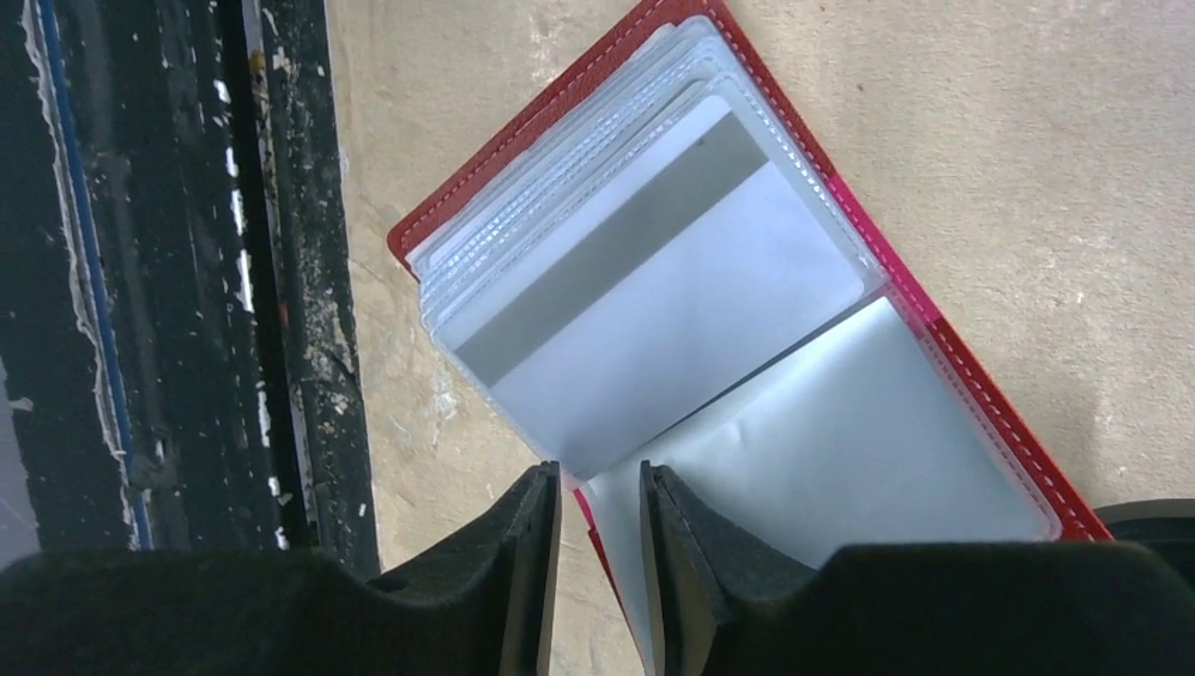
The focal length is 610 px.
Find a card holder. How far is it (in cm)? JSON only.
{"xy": [682, 313], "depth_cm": 13.9}
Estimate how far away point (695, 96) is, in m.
0.124
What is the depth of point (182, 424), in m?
0.210
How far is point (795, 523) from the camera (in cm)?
13.8
